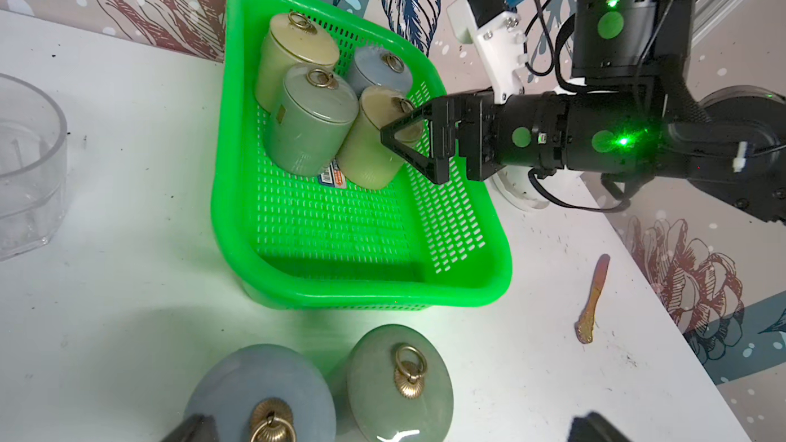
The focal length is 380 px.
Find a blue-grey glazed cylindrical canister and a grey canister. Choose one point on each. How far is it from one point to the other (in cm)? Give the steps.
Blue-grey glazed cylindrical canister: at (264, 395), depth ≈ 20.0 cm
Grey canister: at (309, 125), depth ≈ 36.6 cm
Offset in the image plane ≈ 16.9 cm
Depth offset = 36.6 - 20.0 = 16.6 cm
Total distance = sqrt(offset in the image plane^2 + depth offset^2) = sqrt(16.9^2 + 16.6^2) = 23.7 cm
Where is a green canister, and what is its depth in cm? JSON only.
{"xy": [392, 393], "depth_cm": 23.5}
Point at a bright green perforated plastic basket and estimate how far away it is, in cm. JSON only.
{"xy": [403, 247], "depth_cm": 43.7}
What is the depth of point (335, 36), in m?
0.491
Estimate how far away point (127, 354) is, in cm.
25.9
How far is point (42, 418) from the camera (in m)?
0.223
